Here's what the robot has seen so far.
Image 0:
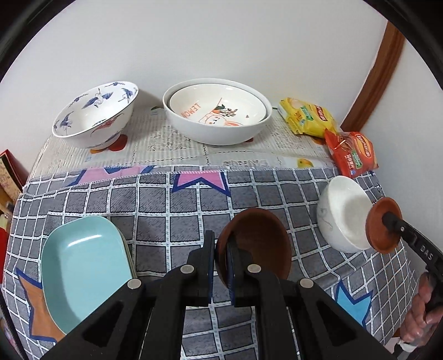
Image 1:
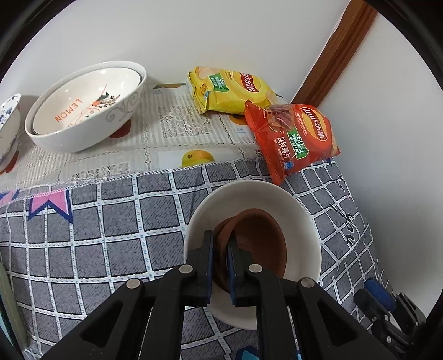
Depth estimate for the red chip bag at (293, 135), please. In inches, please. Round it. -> 8in
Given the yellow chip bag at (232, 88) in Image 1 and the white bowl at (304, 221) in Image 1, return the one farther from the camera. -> the yellow chip bag
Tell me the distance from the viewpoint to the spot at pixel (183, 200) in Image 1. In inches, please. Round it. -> 7in
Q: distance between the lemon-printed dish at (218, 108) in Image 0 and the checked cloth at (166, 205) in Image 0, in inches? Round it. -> 10in
